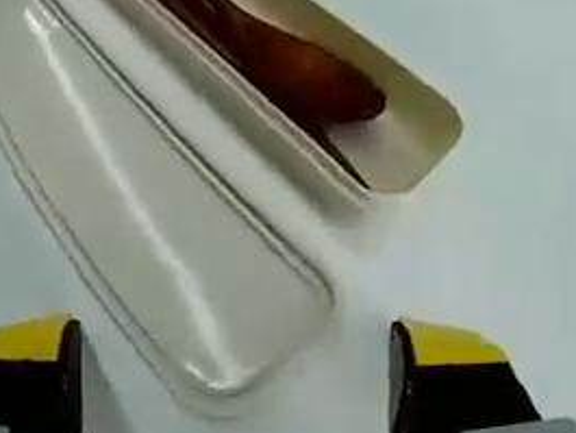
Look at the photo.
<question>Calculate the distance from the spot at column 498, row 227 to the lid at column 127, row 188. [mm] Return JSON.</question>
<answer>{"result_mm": 132}</answer>
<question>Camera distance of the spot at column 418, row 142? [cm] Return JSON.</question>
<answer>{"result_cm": 14.8}</answer>
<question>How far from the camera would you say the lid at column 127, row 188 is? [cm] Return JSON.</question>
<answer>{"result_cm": 14.6}</answer>
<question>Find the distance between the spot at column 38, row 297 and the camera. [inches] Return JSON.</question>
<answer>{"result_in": 5.0}</answer>
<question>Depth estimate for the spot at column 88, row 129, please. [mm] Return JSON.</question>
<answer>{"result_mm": 154}</answer>
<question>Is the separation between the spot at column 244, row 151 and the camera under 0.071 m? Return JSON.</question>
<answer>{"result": false}</answer>
